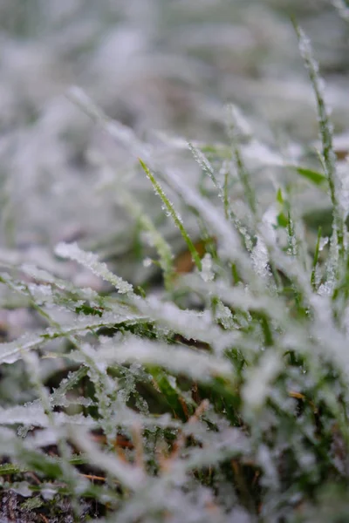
Checking: how far is the blade of grass bending at column 324, row 132 from my camera right now?
Options: 6.6 centimetres | 15.7 centimetres | 10.2 centimetres
15.7 centimetres
